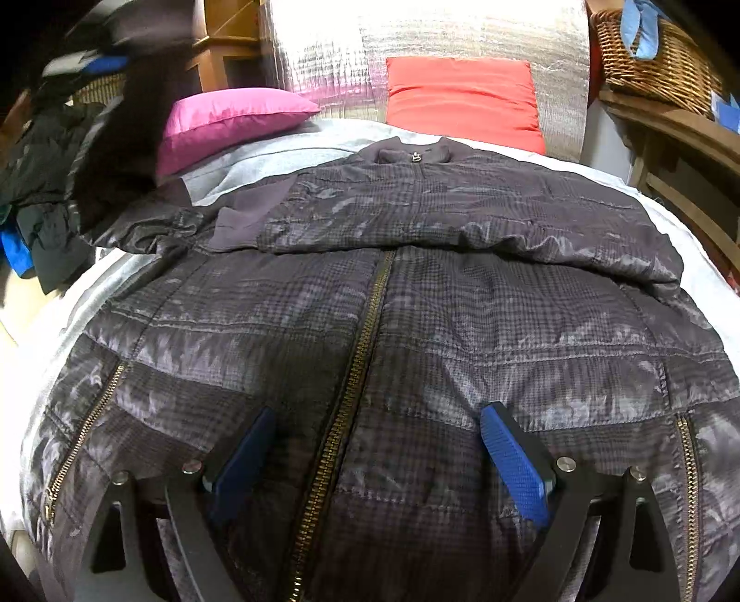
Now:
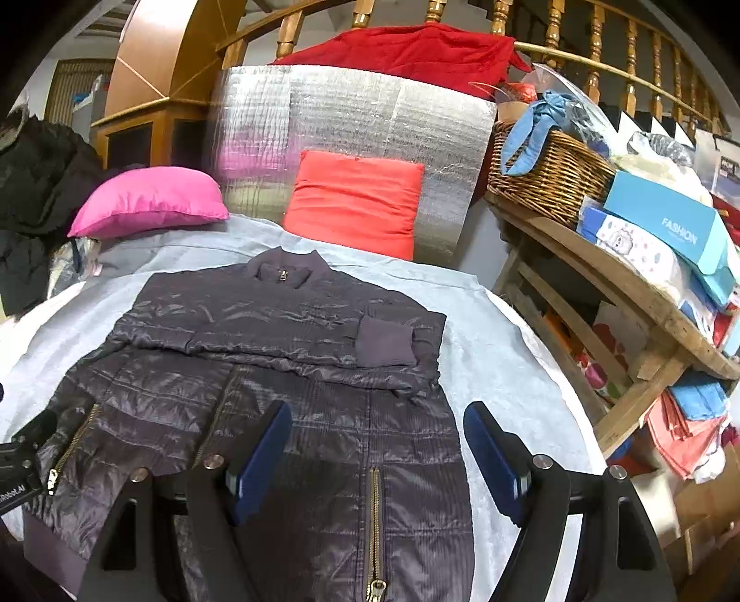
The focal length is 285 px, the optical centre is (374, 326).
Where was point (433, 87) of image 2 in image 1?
out of view
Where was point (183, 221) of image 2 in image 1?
[259, 127]
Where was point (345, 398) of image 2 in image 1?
[604, 296]
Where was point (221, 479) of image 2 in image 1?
on the gripper
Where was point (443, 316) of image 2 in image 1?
[637, 201]
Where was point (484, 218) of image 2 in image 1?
[602, 121]
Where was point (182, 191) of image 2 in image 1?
[251, 96]
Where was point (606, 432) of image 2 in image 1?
out of view
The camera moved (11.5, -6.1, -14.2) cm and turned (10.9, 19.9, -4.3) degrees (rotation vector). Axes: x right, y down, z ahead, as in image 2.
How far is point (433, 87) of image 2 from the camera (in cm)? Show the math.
Match in image 1: out of view, so can't triangulate
Depth ~ 65.3 cm
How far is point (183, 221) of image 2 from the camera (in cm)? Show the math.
Match in image 1: (259, 127)
Lens distortion: too large to triangulate
Depth ~ 48.1 cm
